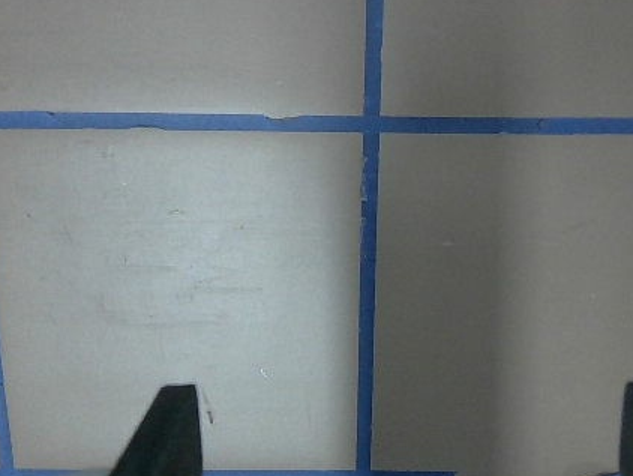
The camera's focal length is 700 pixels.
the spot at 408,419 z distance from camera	47.0cm
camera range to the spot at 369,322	45.3cm
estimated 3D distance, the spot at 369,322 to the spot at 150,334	14.2cm
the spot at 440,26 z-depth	40.3cm
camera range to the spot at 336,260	44.3cm
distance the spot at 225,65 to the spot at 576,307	26.6cm
